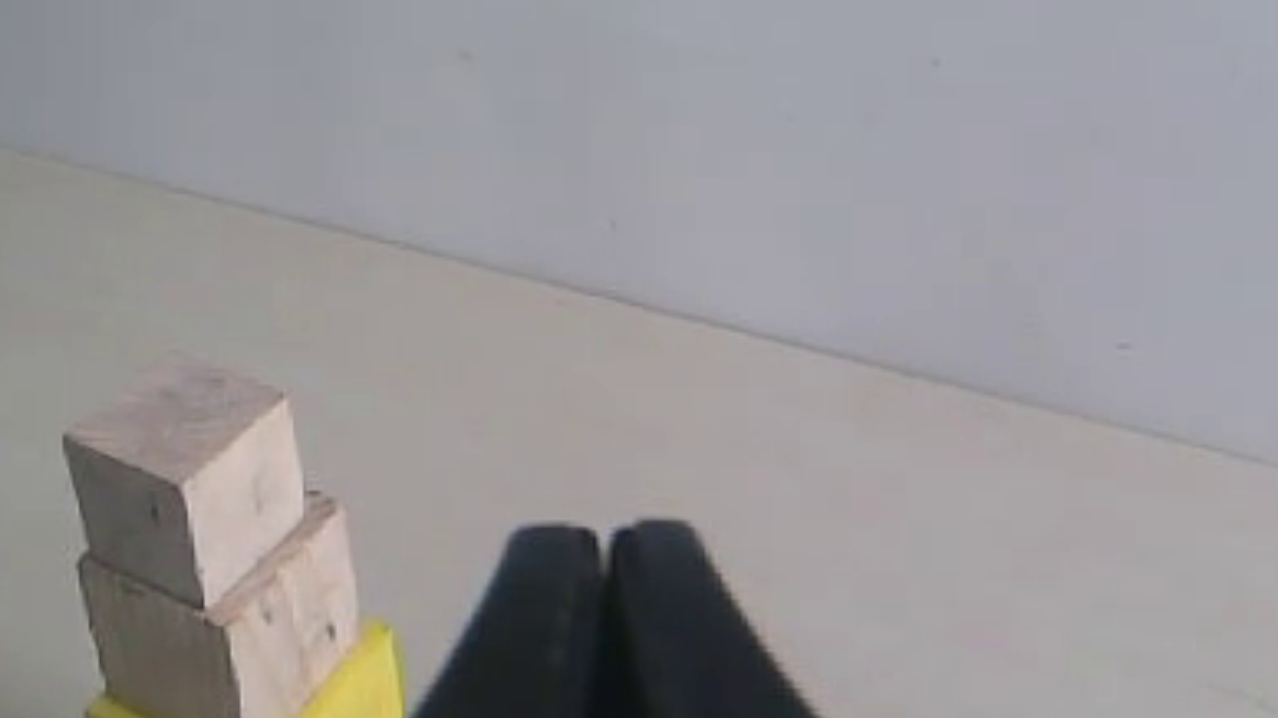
Input: Right or left: which direction should I push the large pale wood cube at column 182, row 472 to close its gap with the photo's centre line?
[A] left
[B] right
Output: B
Input: If this photo were flipped vertically, which side would the large pale wood cube at column 182, row 472 be on, left or right?
[A] left
[B] right
Output: A
